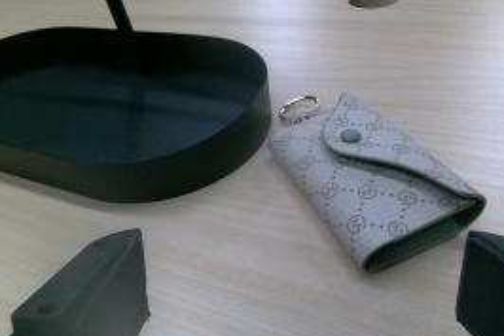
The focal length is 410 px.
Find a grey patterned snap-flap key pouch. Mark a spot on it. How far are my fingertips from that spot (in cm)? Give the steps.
Where the fingertips would meet: pixel (297, 249), depth ≈ 11.2 cm
Grey patterned snap-flap key pouch: pixel (395, 202), depth ≈ 18.7 cm
Forward = object depth - fingertip depth = 18.7 - 11.2 = 7.5 cm
Right of the fingertips ≈ 5.0 cm
Down from the fingertips ≈ -1.7 cm
Straight-line distance = √(forward² + right² + down²) = √(7.5² + 5.0² + (-1.7)²) = 9.2 cm
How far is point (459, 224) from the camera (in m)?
0.192
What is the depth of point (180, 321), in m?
0.181
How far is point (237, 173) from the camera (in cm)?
24.5
